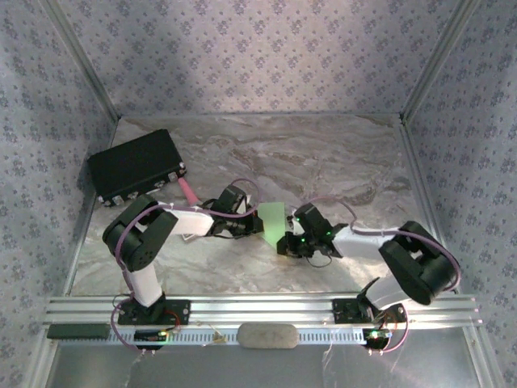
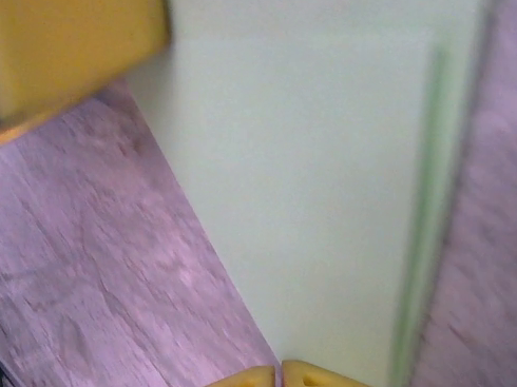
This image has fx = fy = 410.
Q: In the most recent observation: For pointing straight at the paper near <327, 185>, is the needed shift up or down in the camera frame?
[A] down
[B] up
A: [B] up
